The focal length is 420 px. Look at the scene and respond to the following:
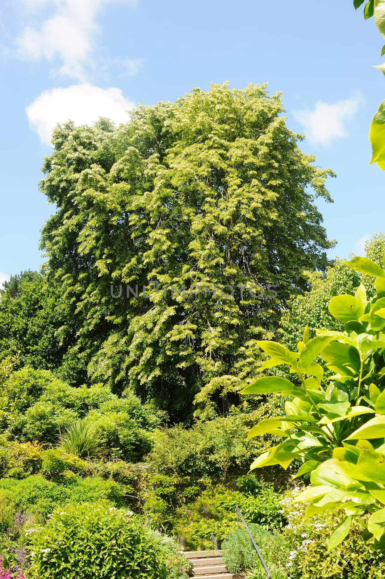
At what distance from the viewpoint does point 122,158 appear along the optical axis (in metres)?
15.0

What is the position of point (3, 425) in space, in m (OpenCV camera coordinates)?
(-4.85, 3.49, 10.64)

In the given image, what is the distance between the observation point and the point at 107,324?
54.9ft

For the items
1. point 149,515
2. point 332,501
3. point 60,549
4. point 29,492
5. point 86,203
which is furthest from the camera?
point 86,203

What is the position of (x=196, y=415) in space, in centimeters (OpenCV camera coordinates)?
(11, 382, 1255)

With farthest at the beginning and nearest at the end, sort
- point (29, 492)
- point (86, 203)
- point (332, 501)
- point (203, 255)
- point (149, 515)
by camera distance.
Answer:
point (86, 203), point (203, 255), point (149, 515), point (29, 492), point (332, 501)

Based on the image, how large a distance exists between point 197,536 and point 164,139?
13.6 m

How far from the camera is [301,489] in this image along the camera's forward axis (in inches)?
312

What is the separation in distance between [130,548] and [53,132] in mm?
15640

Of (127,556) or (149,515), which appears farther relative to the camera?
(149,515)

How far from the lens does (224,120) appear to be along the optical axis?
14938 mm

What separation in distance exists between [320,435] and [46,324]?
17.9 m

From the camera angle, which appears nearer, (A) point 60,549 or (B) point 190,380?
(A) point 60,549

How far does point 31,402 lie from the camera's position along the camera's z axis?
11.6 metres

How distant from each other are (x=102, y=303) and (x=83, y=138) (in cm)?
665

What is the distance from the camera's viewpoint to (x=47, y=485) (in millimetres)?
7820

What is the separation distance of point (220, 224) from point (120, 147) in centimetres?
578

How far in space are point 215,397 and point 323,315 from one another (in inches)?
214

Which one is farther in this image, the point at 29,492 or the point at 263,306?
the point at 263,306

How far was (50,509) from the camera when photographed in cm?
720

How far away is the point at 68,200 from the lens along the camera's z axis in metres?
16.8

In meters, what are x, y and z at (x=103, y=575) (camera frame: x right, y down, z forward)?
(-1.19, 3.85, 5.58)

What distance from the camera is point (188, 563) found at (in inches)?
297
